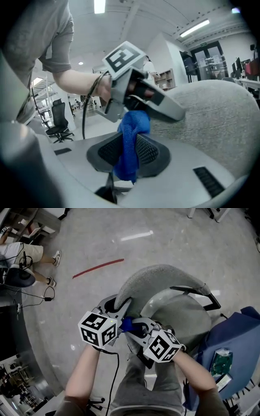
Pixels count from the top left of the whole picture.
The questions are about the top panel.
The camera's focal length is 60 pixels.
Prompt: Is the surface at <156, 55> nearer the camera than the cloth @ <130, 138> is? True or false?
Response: false

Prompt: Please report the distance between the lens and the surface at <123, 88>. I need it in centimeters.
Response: I'd estimate 9.9 centimeters.

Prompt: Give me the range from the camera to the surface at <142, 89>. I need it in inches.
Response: About 4.1 inches from the camera.

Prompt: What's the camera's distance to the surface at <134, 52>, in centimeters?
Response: It's about 8.9 centimeters away.

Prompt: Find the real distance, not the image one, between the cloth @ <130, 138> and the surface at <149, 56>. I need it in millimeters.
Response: They're about 3309 millimeters apart.

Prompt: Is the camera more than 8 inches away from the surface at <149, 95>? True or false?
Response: false

